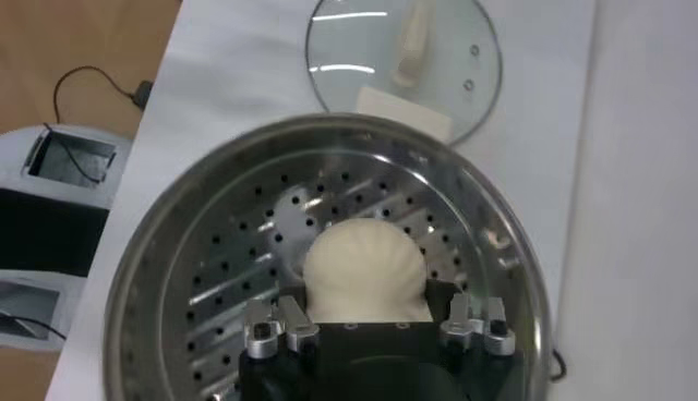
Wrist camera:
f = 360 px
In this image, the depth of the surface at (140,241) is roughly 23.0cm.
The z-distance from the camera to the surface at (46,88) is 116.0cm.
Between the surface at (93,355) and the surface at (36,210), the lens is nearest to the surface at (93,355).
